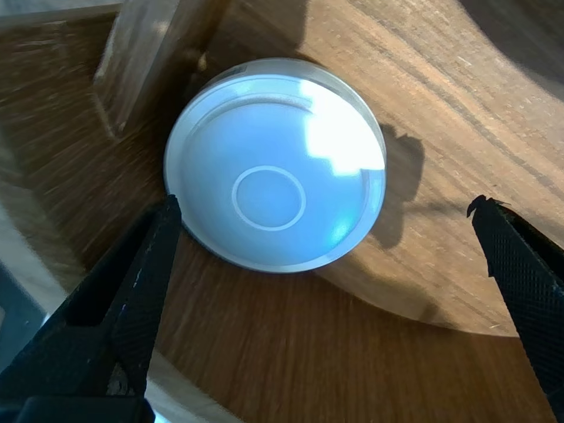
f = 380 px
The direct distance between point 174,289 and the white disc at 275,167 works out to 2 inches.
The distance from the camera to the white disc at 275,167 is 5 inches.
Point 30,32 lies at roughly 4 inches from the camera.
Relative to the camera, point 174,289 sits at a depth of 5 inches.
